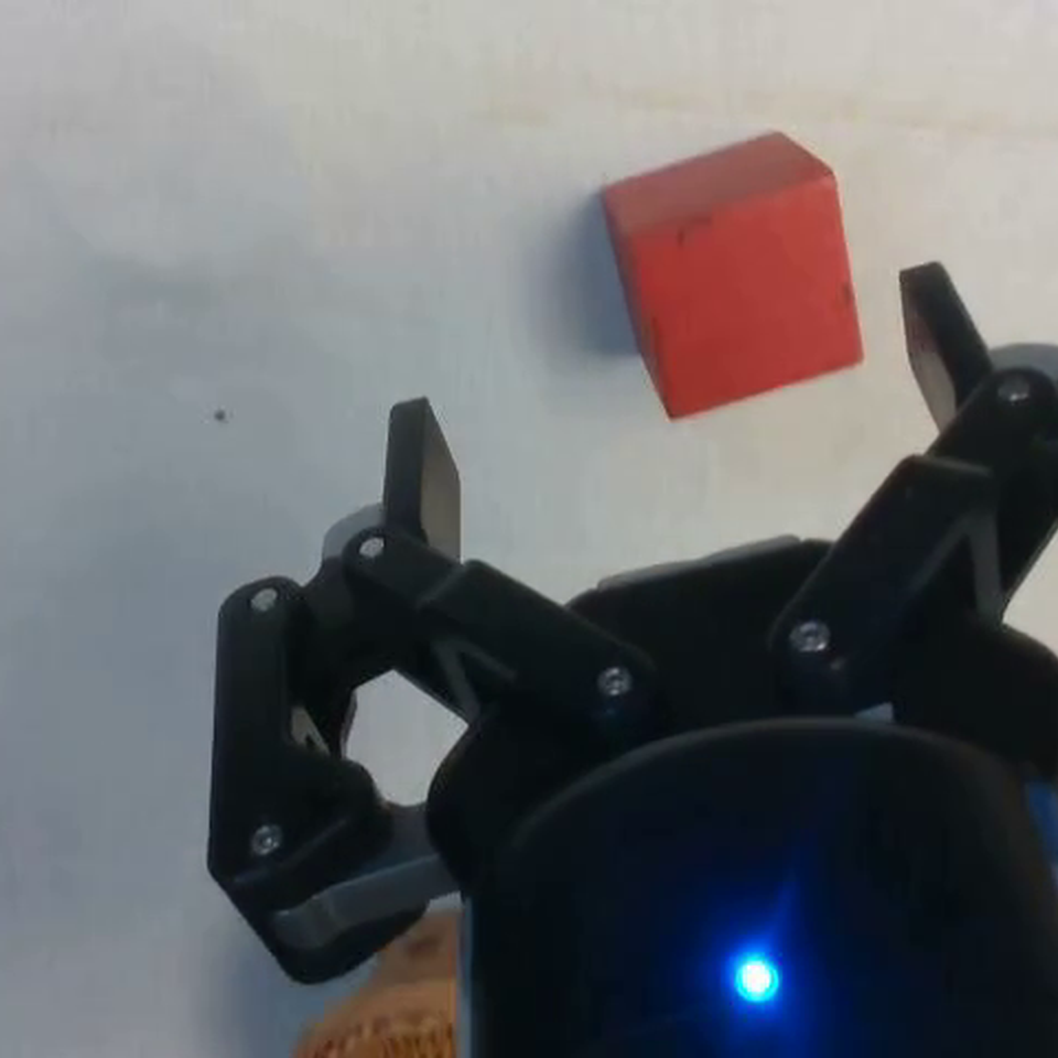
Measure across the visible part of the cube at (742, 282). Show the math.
Physical size ~ 6.3 cm
Opposite edges: (704, 156), (774, 386)
Apparent size = sqrt((774 - 704)**2 + (386 - 156)**2) = 240 px
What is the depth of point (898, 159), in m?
0.358
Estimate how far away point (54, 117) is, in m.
0.337
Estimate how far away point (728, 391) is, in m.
0.331
